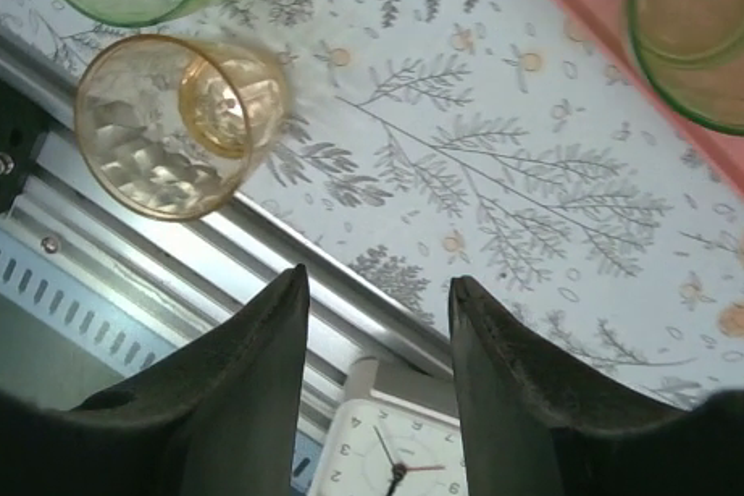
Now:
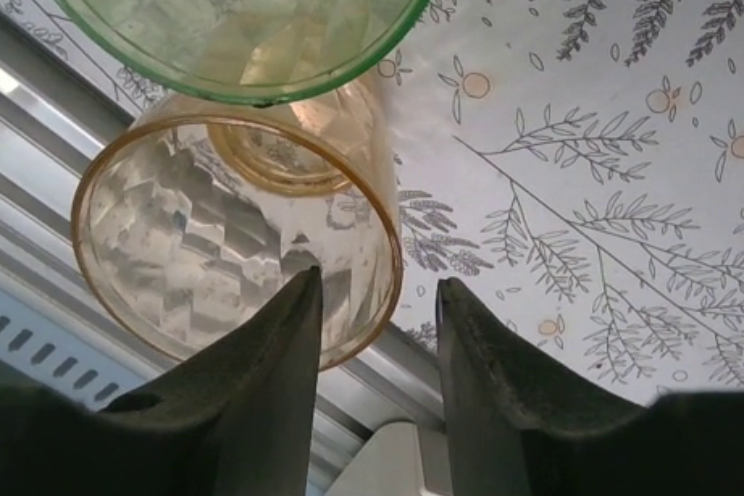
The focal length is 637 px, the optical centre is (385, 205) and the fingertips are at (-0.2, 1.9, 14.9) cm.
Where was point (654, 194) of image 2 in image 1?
[484, 112]
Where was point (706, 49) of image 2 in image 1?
out of view
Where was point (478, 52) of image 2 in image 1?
[334, 35]
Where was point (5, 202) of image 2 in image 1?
[72, 205]
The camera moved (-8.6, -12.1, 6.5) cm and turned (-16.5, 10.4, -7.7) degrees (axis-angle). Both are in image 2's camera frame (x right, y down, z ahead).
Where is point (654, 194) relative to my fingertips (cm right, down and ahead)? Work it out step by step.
Same point in image 1: (484, 112)
Lens distortion: small
With the camera's turn undone = (484, 112) rotated by (16.5, -10.4, 7.7) degrees = (396, -79)
Shift in y = -79 - 194 = -273 px
Pixels from centre = -79 - 205 = -284 px
Depth = (focal length * move down - pixels from centre * move ahead) / shift = (637 * (-12.1) - (-284) * 6.5) / (-273) = (-7707.7 - (-1846)) / (-273) = -5861.7 / (-273) = 21.5 cm
Right of the camera = (x - centre x) * depth / focal length = (654 - 385) * 21.5 / 637 = 9.1 cm
Down from the camera = (y - centre y) * depth / focal length = (194 - 205) * 21.5 / 637 = -0.4 cm
From the fingertips = (right, down, depth) - fingertips = (9.1, -0.4, 21.5) - (-0.2, 1.9, 14.9) = (9.3, -2.3, 6.6) cm
Is that point where the fingertips would close? no
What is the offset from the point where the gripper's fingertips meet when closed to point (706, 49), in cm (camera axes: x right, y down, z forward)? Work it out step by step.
Same point in image 1: out of view, so can't triangulate
Estimated depth ≈ 18.5 cm
Right of the camera = (x - centre x) * depth / focal length = (706 - 385) * 18.5 / 637 = 9.3 cm
Down from the camera = (y - centre y) * depth / focal length = (49 - 205) * 18.5 / 637 = -4.5 cm
From the fingertips = (right, down, depth) - fingertips = (9.3, -4.5, 18.5) - (-0.2, 1.9, 14.9) = (9.5, -6.4, 3.6) cm
Is that point where the fingertips would close? no
